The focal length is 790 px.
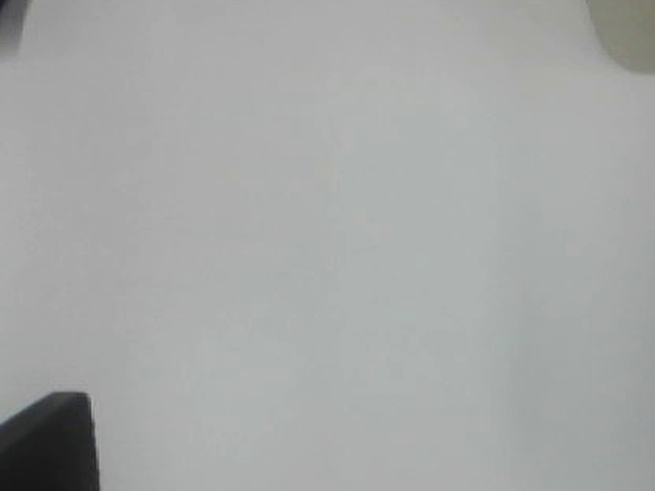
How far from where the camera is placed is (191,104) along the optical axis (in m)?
0.464

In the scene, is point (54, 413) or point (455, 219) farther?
point (455, 219)

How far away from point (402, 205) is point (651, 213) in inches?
5.33

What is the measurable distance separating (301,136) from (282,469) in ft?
0.606

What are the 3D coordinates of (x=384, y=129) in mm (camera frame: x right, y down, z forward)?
(33, -66, 444)

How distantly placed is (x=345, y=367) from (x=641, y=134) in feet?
0.679

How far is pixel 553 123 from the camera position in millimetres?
431

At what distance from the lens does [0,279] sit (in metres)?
0.467

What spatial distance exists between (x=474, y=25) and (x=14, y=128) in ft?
0.897

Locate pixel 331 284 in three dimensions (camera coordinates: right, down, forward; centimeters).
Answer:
(0.2, 2.1, 43.9)

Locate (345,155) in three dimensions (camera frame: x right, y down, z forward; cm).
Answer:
(1.0, -5.1, 44.6)

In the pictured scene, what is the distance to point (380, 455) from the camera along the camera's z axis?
42.0 cm

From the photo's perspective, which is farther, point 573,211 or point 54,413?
point 573,211

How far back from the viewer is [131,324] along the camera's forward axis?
45.4 cm

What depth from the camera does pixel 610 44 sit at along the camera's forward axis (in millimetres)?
419

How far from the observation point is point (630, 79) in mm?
426

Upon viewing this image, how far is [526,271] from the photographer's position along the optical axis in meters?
0.422

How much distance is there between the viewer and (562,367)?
16.23 inches

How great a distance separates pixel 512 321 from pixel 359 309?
0.084 m

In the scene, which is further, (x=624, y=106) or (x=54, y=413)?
(x=624, y=106)

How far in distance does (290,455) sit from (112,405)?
0.343 ft
